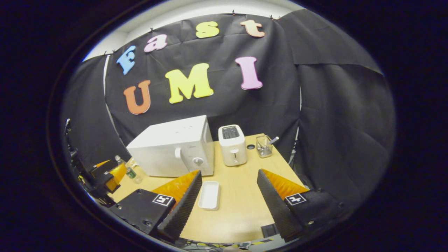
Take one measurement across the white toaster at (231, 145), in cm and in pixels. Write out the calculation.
Physical span ~ 12.0 cm
Endpoints: (220, 147), (245, 143)
Span in pixels = sqrt((245 - 220)**2 + (147 - 143)**2) = 25 px
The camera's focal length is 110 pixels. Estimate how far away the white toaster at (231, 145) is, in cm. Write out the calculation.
Depth = focal length * physical span / span in pixels = 110 * 12.0 / 25 = 52.8 cm
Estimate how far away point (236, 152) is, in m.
0.53
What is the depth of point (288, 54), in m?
0.63
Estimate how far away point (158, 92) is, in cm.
76.1
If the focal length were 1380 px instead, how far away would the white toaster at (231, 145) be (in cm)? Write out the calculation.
Depth = focal length * physical span / span in pixels = 1380 * 12.0 / 25 = 662.4 cm
